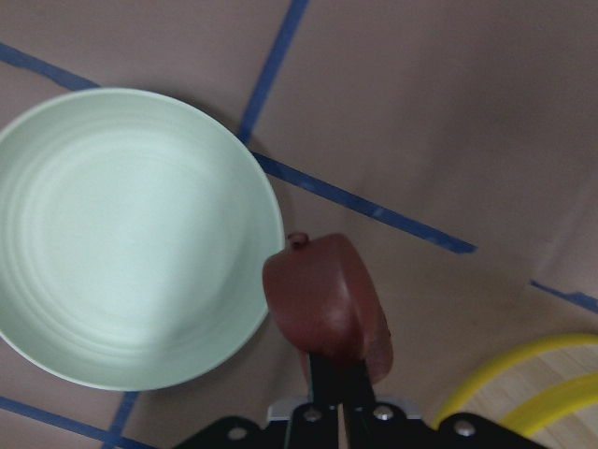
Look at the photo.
Compute the depth of the bun seen at <322, 295> in camera coordinates. Answer in meters. Tell me briefly.
The camera sees the bun seen at <322, 295> at a depth of 0.143 m.
What is the depth value of the spot at <361, 271> in meters? Tell me briefly.
From the lens, the spot at <361, 271> is about 0.156 m away.
What depth would a depth sensor at the camera report for the spot at <149, 167> in meters? Tell me briefly.
Relative to the camera, the spot at <149, 167> sits at a depth of 0.279 m.
